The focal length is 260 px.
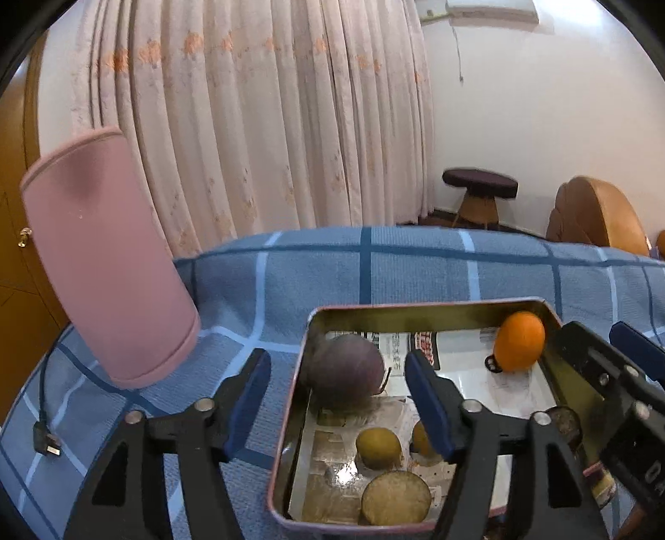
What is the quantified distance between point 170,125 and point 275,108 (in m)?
0.435

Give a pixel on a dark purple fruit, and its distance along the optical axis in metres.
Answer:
(348, 370), 0.140 metres

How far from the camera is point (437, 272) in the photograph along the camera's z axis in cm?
22.7

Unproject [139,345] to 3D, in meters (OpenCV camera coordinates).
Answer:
(-0.172, 0.063, 0.176)

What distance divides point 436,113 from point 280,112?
1742 mm

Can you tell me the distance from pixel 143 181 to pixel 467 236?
0.836 meters

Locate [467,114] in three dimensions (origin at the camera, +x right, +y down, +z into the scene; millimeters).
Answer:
(1182, -1411, 1776)

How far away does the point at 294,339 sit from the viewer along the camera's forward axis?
229 mm

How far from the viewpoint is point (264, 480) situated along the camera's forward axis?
118 mm

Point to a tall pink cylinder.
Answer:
(105,265)

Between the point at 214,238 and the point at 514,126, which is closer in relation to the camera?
the point at 214,238

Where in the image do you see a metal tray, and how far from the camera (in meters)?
(422,308), 0.185 meters

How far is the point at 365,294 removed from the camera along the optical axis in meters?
0.234

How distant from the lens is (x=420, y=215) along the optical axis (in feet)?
7.388

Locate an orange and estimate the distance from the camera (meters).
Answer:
(519, 346), 0.148 meters

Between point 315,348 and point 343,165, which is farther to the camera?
point 343,165

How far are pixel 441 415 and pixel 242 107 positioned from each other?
110.8cm

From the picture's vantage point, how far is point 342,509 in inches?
3.89

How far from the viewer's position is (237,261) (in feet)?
0.879

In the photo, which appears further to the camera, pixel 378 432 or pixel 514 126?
pixel 514 126

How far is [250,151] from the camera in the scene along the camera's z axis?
93.9 cm
